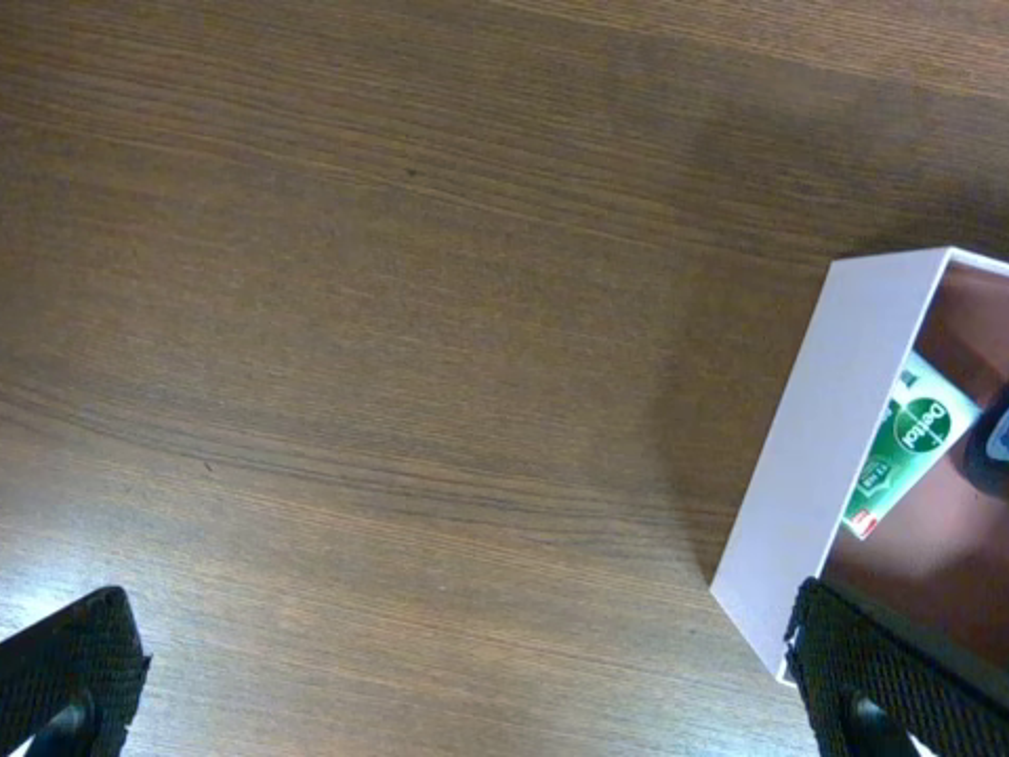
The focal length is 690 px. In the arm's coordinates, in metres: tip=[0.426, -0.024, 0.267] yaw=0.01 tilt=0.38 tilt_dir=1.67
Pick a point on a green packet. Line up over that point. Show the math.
Green packet: pixel (932, 411)
Where the gripper would land: (493, 402)
Offset right in the picture ≈ 0.216 m
Offset up in the picture ≈ 0.002 m
Picture right, in the arm's axes = (cos(yaw), sin(yaw)) = (cos(0.01), sin(0.01)) = (1.000, 0.010)
Picture up, in the arm's axes = (-sin(yaw), cos(yaw)) = (-0.010, 1.000)
Move = offset right × picture right + offset up × picture up = 0.216 × (1.000, 0.010) + 0.002 × (-0.010, 1.000) = (0.216, 0.004) m
New position = tip + move = (0.426, -0.024) + (0.216, 0.004) = (0.642, -0.020) m
Length of the move = √(0.216² + 0.004²) = 0.216 m
Already lined up (within 0.02 m)? 0.216 ≥ 0.02, so no
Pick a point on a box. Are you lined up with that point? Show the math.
Box: pixel (957, 560)
Where the gripper would land: (493, 402)
Offset right in the picture ≈ 0.254 m
Offset up in the picture ≈ -0.084 m
Picture right, in the arm's axes = (cos(yaw), sin(yaw)) = (cos(0.01), sin(0.01)) = (1.000, 0.010)
Picture up, in the arm's axes = (-sin(yaw), cos(yaw)) = (-0.010, 1.000)
Move = offset right × picture right + offset up × picture up = 0.254 × (1.000, 0.010) + (-0.084) × (-0.010, 1.000) = (0.255, -0.081) m
New position = tip + move = (0.426, -0.024) + (0.255, -0.081) = (0.681, -0.105) m
Length of the move = √(0.255² + (-0.081)²) = 0.268 m
Lined up (within 0.02 m)? 0.268 ≥ 0.02, so no
